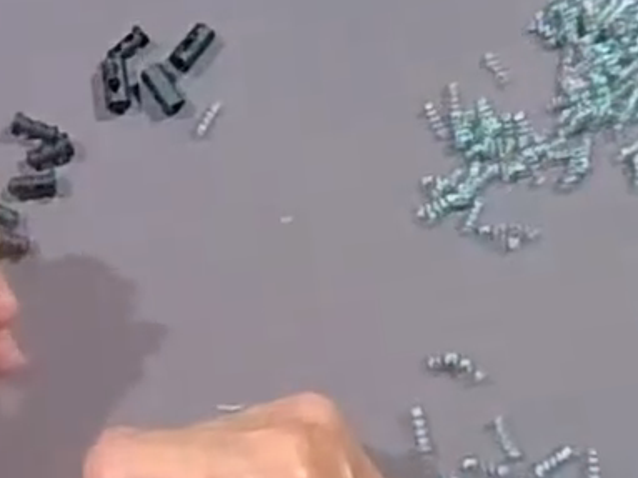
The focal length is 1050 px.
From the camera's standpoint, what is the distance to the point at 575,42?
41.9cm

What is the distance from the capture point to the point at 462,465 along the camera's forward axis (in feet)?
1.180

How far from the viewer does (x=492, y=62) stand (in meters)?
0.412

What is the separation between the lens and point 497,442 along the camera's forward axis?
36.4 centimetres
